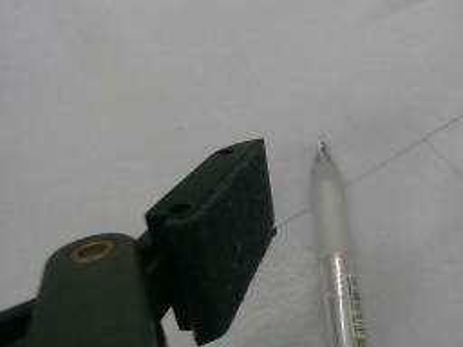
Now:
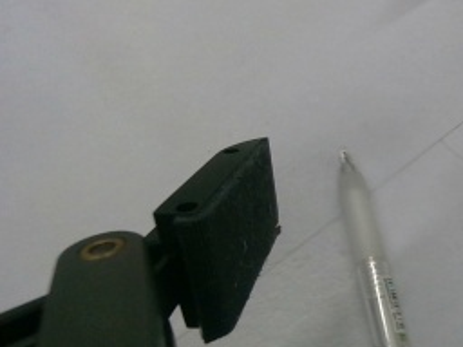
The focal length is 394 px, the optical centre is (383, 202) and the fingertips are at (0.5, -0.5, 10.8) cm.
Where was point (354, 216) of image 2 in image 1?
[324, 209]
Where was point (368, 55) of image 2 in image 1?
[358, 49]
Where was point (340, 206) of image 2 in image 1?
[311, 198]
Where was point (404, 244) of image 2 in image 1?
[376, 242]
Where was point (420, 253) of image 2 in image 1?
[390, 254]
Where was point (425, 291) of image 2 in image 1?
[391, 295]
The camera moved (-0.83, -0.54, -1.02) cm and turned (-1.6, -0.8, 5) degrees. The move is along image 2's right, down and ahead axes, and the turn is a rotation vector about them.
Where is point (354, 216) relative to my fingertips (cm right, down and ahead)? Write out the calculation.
In image 1: (324, 209)
Lens distortion: small
Corrected for the turn = (324, 209) rotated by (1.6, 0.8, -5) degrees = (330, 203)
Disparity in x = 330 - 354 = -24 px
Pixels from centre = 330 - 383 = -53 px
Depth = (focal length * move right - pixels from centre * move ahead) / disparity = (394 * (-0.83) - (-53) * (-1.02)) / (-24) = (-327.02 - 54.06) / (-24) = -381.08 / (-24) = 15.9 cm
Right of the camera = (x - centre x) * depth / focal length = (354 - 383) * 15.9 / 394 = -1.2 cm
Down from the camera = (y - centre y) * depth / focal length = (216 - 202) * 15.9 / 394 = 0.6 cm
Offset = (right, down, depth) - fingertips = (-1.2, 0.6, 15.9) - (0.5, -0.5, 10.8) = (-1.7, 1.1, 5.1) cm
Between the fingers? no
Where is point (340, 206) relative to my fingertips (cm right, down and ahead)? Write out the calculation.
In image 1: (311, 198)
Lens distortion: small
Corrected for the turn = (311, 198) rotated by (1.6, 0.8, -5) degrees = (316, 193)
Disparity in x = 316 - 340 = -24 px
Pixels from centre = 316 - 383 = -67 px
Depth = (focal length * move right - pixels from centre * move ahead) / disparity = (394 * (-0.83) - (-67) * (-1.02)) / (-24) = (-327.02 - 68.34) / (-24) = -395.36 / (-24) = 16.5 cm
Right of the camera = (x - centre x) * depth / focal length = (340 - 383) * 16.5 / 394 = -1.8 cm
Down from the camera = (y - centre y) * depth / focal length = (206 - 202) * 16.5 / 394 = 0.2 cm
Offset = (right, down, depth) - fingertips = (-1.8, 0.2, 16.5) - (0.5, -0.5, 10.8) = (-2.3, 0.7, 5.7) cm
Between the fingers? no
